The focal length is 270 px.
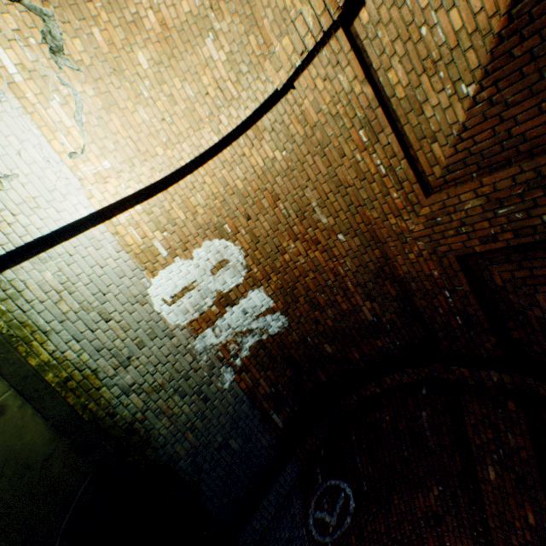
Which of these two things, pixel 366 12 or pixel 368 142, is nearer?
pixel 366 12

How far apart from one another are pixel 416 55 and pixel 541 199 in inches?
69.1

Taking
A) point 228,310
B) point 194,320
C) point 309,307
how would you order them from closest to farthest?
point 194,320, point 228,310, point 309,307

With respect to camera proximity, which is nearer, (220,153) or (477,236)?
(477,236)

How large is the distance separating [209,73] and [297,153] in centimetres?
164

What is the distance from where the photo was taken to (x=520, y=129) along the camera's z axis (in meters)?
2.39

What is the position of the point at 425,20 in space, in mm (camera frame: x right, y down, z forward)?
(1270, -2103, 2277)

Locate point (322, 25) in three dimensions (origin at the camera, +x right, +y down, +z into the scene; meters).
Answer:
(0.49, -2.50, 2.75)

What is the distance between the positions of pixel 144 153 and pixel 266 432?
4.77 metres

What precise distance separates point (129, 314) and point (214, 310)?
3.94ft

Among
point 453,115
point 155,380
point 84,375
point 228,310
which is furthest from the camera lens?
point 228,310

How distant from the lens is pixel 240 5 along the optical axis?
3361 millimetres

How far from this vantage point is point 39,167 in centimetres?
339

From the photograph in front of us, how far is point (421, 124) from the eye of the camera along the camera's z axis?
2848 mm

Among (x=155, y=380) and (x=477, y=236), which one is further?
(x=155, y=380)

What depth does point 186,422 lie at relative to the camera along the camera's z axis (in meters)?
3.91

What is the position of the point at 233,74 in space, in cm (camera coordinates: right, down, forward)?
(-55, -274, 378)

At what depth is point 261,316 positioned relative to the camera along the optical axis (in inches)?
184

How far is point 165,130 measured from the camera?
4039 mm

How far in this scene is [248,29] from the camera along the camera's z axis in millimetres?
3459

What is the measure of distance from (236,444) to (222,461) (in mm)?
297

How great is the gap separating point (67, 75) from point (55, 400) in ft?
13.2

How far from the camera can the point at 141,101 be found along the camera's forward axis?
390 centimetres
